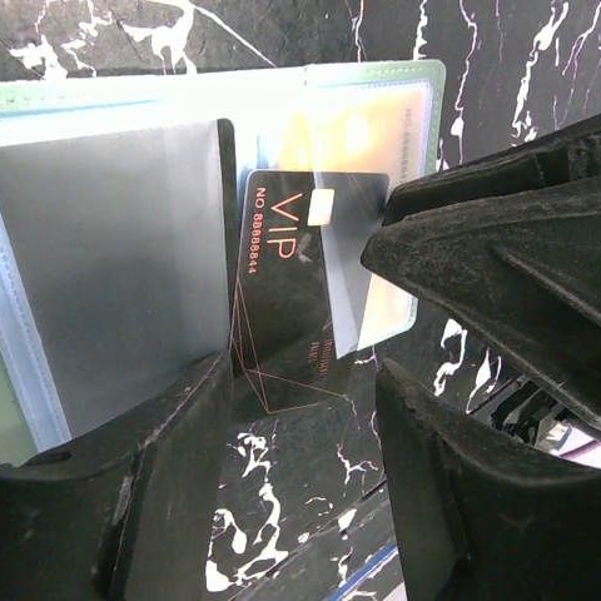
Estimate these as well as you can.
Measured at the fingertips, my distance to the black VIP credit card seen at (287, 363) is 2.0 cm.
